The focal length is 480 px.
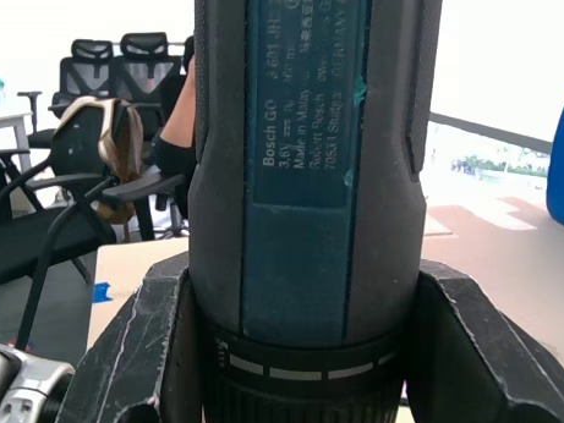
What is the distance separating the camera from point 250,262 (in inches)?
2.71

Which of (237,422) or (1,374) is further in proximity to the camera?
(1,374)

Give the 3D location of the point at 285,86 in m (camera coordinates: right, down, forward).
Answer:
(0.001, -0.016, 0.062)

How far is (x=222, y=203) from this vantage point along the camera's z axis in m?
0.068

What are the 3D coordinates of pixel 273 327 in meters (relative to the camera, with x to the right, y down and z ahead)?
(-0.001, 0.017, 0.070)

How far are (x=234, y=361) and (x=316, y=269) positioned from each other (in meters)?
0.021

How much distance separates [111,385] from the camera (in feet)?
0.191

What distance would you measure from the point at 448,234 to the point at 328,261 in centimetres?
65.0

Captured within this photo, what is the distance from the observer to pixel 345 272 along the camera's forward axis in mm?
67

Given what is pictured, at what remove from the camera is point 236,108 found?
0.065 metres

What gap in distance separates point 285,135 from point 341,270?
0.020 metres

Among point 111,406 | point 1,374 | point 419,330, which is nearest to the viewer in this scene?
point 111,406

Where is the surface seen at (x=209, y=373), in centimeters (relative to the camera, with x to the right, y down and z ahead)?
(-1.2, 2.7, 8.0)

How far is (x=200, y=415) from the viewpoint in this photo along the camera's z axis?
0.262 ft

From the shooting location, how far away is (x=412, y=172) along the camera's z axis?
0.221 ft

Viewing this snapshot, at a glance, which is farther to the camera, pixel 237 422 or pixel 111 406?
pixel 237 422

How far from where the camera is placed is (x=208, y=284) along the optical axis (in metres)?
0.073

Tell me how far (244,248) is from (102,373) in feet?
0.081

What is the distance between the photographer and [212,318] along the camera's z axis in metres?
0.075

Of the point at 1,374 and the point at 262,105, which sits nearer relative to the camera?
the point at 262,105

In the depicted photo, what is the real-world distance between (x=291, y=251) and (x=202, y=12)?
0.035 meters

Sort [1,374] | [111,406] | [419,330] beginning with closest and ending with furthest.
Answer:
[111,406] → [419,330] → [1,374]
